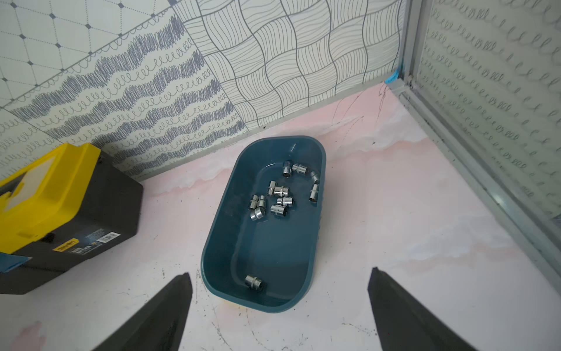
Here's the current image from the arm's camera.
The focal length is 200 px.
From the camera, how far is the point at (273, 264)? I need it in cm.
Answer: 31.5 centimetres
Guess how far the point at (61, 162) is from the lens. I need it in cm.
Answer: 36.5 centimetres
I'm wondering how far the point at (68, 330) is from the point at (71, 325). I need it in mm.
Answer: 7 millimetres
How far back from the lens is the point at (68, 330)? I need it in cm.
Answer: 38.5 centimetres
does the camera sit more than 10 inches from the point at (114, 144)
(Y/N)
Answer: Y
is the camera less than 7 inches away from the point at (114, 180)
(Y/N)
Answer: N
